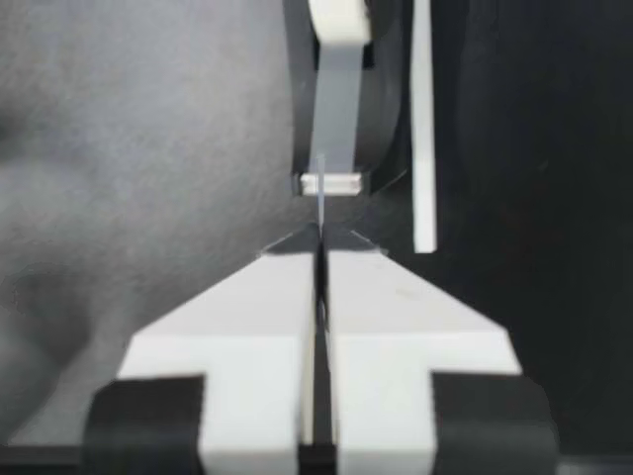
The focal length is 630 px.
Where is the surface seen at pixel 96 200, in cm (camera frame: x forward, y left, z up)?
(37.1, 12.8, 2.7)

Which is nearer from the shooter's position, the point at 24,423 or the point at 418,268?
the point at 418,268

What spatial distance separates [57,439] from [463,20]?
14.02 inches

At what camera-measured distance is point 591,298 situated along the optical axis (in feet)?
0.99

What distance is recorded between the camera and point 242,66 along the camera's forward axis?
1.077ft

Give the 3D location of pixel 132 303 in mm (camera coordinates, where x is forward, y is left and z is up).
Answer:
(378, 109, -34)

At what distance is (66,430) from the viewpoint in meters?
0.41

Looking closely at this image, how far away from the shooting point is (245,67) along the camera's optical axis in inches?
12.91

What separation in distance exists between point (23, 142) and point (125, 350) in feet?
0.46

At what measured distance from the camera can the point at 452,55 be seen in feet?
0.97

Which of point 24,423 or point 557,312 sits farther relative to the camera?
point 24,423

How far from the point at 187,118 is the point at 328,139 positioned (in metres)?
0.12

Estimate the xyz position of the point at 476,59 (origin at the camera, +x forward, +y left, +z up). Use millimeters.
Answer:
(293, -76, 87)

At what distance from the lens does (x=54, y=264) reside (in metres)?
0.39

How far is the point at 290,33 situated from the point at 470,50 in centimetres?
8.5

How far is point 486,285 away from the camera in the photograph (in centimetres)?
31.6

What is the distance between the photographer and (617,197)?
289mm

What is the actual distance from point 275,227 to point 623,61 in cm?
18.4

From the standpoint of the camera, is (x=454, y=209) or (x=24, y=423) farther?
(x=24, y=423)

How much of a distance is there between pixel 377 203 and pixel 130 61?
0.16 m

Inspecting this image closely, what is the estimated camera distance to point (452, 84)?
299 mm
